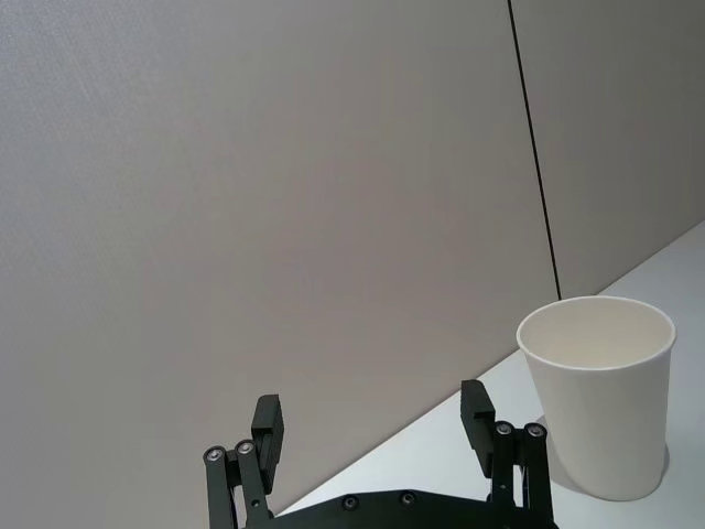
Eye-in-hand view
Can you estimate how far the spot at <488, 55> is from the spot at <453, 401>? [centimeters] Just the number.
33.4

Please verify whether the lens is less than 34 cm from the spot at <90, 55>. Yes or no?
Yes

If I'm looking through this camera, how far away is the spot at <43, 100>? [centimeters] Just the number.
25.1

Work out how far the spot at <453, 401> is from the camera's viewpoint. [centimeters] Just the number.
42.4

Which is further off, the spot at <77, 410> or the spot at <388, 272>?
spot at <388, 272>

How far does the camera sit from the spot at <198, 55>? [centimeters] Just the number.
28.9

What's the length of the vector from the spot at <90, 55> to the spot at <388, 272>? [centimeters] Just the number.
26.2

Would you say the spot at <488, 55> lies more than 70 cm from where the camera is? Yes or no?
No

